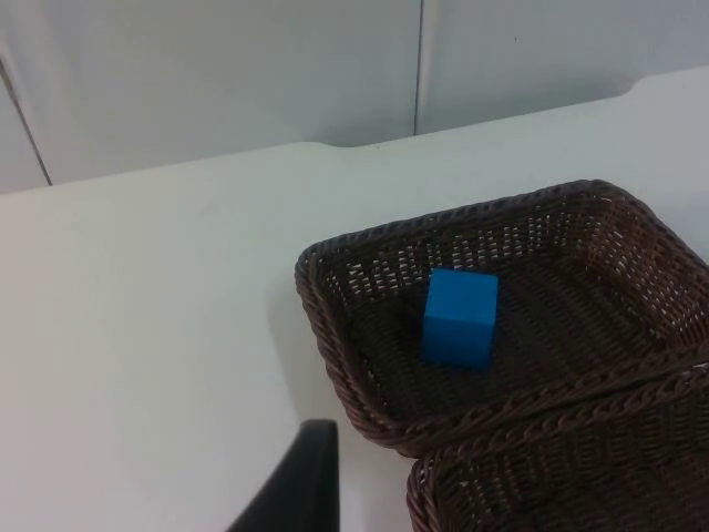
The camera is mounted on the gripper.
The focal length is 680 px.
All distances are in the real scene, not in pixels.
What's the distance between the spot at pixel [639, 94] and the spot at pixel [34, 220]? Tell me briefly.
Close to 0.678 metres.

From the camera's point of view, is the spot at pixel [320, 186] or the spot at pixel [582, 99] farther away? Answer in a sentence.
The spot at pixel [582, 99] sits farther back.

Estimate depth: the spot at pixel [309, 71]. Tell me briefly.
Looks like 0.692 metres.

Along the viewing direction, how far away is the spot at pixel [493, 246]? Tell me briefly.
Around 0.567 metres.

The spot at pixel [659, 349] and the spot at pixel [34, 220]: which one is nearer to the camera? Tell me briefly.
Closer: the spot at pixel [659, 349]

Does the spot at pixel [639, 94] fall at a range of less than 0.4 metres from the camera?
No.

What's the as-the-crow-flies distance from the spot at pixel [309, 71] to the spot at pixel [582, 99]? Tell me briefly.
Around 0.353 metres.

